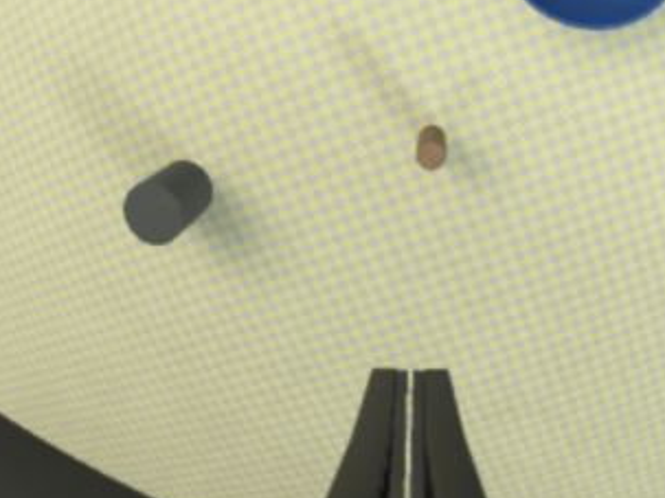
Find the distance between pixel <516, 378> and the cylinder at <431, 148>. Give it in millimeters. Around 209 millimetres
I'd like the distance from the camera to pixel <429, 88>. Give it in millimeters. Around 384 millimetres
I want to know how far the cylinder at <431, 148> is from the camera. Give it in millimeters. Around 348 millimetres
